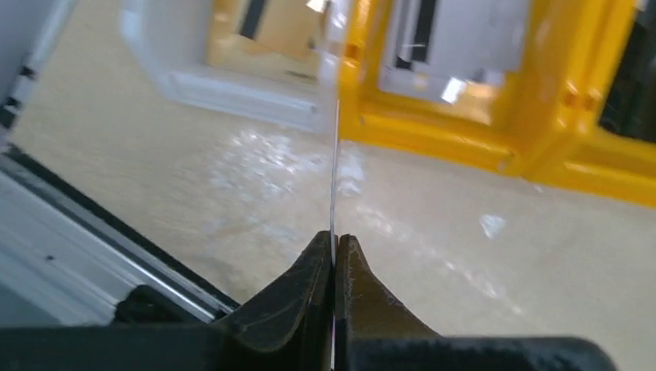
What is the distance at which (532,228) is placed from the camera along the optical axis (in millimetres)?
312

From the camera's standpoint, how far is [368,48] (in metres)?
0.240

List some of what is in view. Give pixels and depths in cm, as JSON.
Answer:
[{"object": "white bin", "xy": [227, 89], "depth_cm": 27.8}]

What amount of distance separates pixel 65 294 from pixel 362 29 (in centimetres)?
33.8

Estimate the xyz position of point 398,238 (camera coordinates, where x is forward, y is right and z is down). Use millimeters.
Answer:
(332, 54, 40)

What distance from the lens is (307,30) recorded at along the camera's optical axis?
0.959 ft

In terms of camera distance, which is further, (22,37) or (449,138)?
(22,37)

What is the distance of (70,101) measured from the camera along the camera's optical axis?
34.8cm

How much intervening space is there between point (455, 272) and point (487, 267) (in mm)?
24

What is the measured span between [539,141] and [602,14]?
0.068m

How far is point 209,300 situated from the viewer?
37.5 centimetres

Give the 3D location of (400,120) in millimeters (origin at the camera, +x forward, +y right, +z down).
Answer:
(265, 44, -40)

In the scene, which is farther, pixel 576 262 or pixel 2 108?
pixel 2 108

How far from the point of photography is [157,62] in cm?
26.5

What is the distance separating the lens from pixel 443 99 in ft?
0.953

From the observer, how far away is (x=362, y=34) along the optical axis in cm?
21.9

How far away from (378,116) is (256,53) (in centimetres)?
10.1
